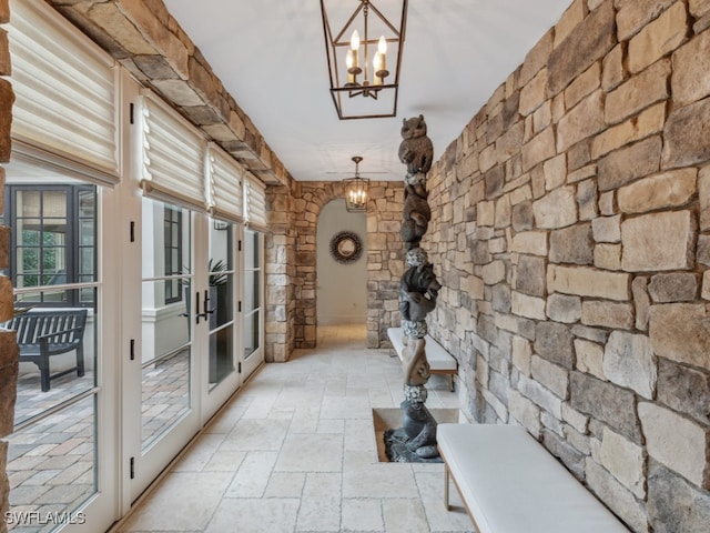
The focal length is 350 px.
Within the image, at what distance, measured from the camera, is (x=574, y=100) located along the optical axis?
1552 millimetres

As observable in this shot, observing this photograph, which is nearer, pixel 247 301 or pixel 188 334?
pixel 188 334

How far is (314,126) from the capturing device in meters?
3.08

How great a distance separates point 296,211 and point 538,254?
388 centimetres

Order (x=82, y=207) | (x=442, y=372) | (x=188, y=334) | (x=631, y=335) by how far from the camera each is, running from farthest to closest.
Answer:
(x=442, y=372) → (x=188, y=334) → (x=82, y=207) → (x=631, y=335)

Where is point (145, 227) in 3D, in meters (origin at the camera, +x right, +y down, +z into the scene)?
(-1.21, -0.23, 2.04)

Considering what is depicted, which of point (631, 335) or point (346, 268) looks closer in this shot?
point (631, 335)

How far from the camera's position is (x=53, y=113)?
1370 mm

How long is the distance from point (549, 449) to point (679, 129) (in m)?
1.46

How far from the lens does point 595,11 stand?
1.42 metres

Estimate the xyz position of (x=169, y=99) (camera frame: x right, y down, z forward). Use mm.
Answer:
(-1134, -1019, 2158)

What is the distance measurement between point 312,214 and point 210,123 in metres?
2.75

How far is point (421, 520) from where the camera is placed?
1.80m

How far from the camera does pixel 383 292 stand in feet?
17.2

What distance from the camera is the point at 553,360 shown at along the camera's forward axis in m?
1.70

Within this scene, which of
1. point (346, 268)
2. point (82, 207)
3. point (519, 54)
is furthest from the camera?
point (346, 268)

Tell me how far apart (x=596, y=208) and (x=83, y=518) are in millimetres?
2564

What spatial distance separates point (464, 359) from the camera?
3.09m

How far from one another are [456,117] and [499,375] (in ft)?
6.64

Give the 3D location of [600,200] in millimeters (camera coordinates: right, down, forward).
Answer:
(961, -258, 1384)

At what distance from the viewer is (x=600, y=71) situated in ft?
4.52

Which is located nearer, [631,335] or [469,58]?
[631,335]

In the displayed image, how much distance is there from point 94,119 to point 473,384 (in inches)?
115
